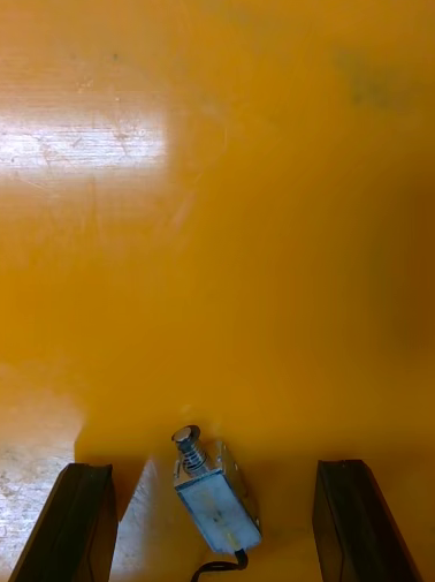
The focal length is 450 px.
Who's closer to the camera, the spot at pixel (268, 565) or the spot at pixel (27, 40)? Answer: The spot at pixel (27, 40), it seems.
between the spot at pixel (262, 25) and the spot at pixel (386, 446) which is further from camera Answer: The spot at pixel (386, 446), I'd say.
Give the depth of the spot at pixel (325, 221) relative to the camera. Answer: 89 millimeters.
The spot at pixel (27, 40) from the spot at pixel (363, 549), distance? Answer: About 108 millimeters, straight-line.
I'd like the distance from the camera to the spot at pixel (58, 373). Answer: Close to 98 millimeters.
